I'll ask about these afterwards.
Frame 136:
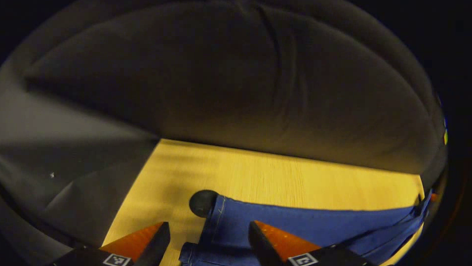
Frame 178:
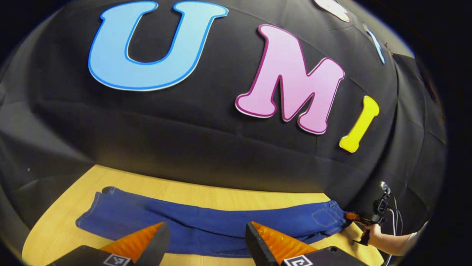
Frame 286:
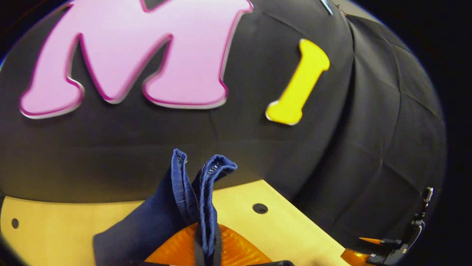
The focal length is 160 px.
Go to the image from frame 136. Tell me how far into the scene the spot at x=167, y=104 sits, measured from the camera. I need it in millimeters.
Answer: 265 mm
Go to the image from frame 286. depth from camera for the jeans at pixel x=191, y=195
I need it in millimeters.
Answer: 126 mm
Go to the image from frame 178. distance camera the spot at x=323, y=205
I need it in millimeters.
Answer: 595 mm
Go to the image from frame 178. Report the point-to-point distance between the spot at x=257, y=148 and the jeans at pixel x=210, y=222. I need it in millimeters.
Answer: 288 mm
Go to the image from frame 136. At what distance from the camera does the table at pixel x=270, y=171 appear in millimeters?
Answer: 360 mm
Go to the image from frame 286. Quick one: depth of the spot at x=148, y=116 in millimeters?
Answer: 238 mm
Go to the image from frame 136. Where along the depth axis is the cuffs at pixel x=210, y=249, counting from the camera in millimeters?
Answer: 198 mm
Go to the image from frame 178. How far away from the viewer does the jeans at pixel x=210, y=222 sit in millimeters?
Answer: 385 mm
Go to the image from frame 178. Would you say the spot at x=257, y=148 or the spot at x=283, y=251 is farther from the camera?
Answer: the spot at x=257, y=148
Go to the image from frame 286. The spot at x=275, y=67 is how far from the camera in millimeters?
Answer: 319 mm
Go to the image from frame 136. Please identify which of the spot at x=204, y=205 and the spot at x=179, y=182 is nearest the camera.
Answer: the spot at x=204, y=205
